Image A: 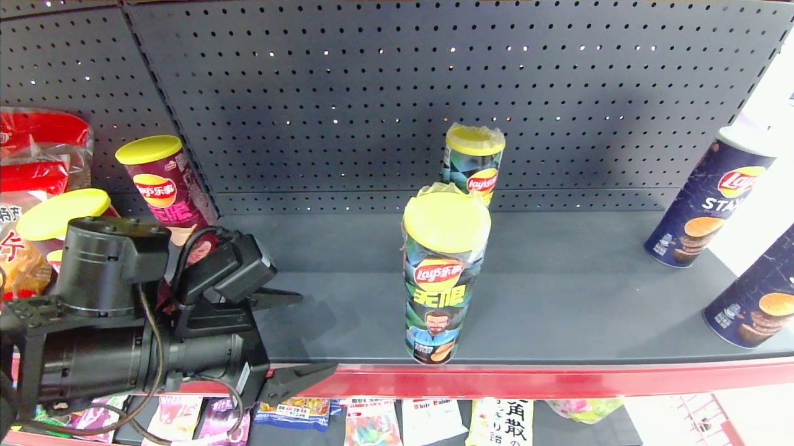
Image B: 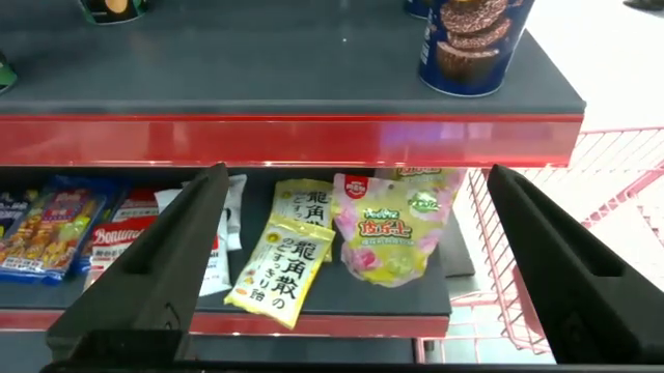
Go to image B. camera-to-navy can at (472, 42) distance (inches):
8.6
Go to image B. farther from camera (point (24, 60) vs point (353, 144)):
point (24, 60)
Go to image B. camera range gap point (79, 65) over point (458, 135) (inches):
1.9
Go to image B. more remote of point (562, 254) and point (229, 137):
point (229, 137)
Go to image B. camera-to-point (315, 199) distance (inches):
27.4
